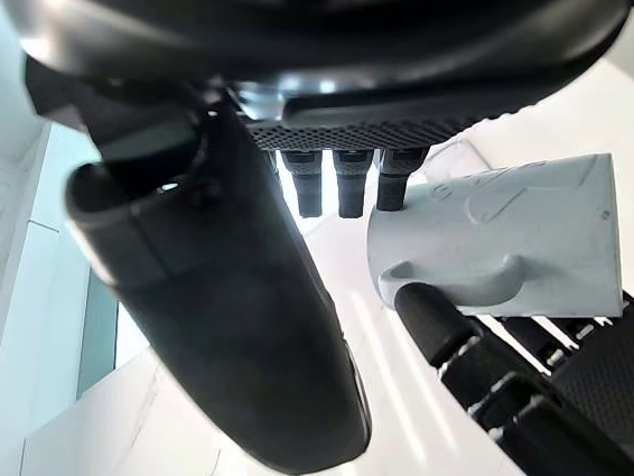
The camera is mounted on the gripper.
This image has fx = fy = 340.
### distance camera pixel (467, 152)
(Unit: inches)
31.6 inches

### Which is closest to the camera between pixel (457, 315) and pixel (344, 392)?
pixel (344, 392)

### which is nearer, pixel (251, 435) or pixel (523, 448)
pixel (251, 435)

